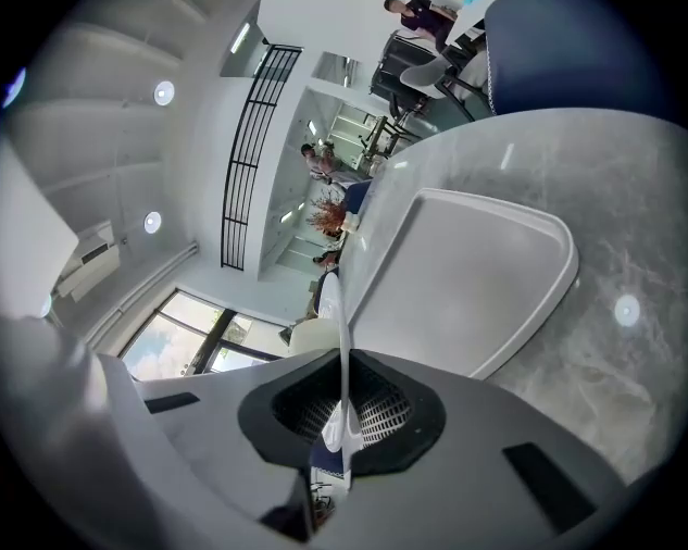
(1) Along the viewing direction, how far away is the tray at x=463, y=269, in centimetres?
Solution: It's about 16 cm away.
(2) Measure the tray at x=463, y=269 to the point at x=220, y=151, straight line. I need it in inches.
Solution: Estimated: 199 in.
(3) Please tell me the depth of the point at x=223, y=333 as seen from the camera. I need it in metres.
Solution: I'd say 3.39 m.
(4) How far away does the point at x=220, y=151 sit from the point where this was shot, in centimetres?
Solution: Its depth is about 282 cm.
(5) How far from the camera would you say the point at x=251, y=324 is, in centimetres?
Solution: That's 397 cm.
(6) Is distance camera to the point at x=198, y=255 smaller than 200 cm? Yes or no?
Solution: no
